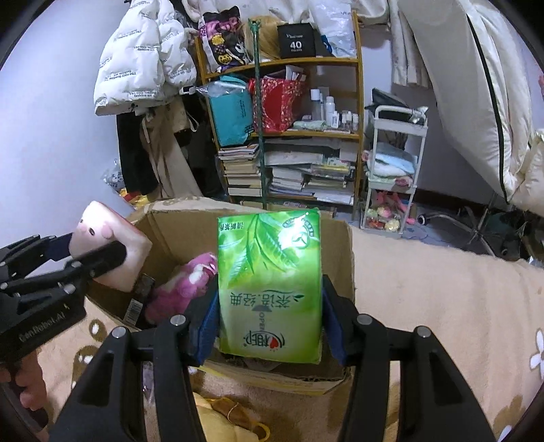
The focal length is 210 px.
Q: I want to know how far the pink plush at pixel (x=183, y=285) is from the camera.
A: 21.3 cm
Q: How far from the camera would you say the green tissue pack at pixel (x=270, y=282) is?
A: 9.1 cm
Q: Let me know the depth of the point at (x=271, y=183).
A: 102.4 cm
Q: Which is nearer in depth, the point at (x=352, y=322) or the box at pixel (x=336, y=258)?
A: the point at (x=352, y=322)
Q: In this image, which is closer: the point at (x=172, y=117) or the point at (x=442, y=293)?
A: the point at (x=442, y=293)
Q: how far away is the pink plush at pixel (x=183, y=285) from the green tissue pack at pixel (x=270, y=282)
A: 16.1 cm
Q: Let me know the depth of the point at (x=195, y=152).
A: 103.8 cm
